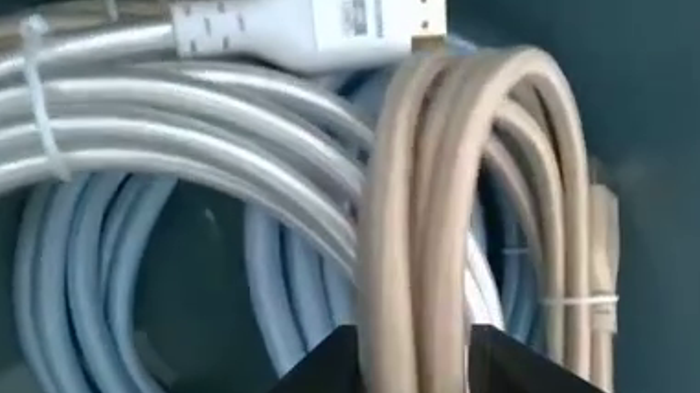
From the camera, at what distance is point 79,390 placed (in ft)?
0.45

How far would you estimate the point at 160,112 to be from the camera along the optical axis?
4.04 inches

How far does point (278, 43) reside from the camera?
108 millimetres

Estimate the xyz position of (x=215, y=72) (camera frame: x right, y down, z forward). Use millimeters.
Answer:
(-23, -21, 106)

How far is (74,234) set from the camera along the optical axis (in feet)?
0.45

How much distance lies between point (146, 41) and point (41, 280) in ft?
0.21

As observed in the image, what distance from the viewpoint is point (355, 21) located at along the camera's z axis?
10.8 centimetres

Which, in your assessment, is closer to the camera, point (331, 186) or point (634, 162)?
point (331, 186)

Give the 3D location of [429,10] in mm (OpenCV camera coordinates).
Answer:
(15, -34, 112)

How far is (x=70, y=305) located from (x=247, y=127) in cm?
7.0

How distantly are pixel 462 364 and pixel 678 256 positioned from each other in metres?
0.11

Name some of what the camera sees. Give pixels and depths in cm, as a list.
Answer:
- beige coil (447, 208): 9.3 cm

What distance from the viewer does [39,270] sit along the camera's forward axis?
135mm

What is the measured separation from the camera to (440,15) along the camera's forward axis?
0.372 ft

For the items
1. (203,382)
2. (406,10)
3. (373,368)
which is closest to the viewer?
(373,368)

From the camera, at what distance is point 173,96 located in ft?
0.34

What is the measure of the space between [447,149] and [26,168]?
0.07m
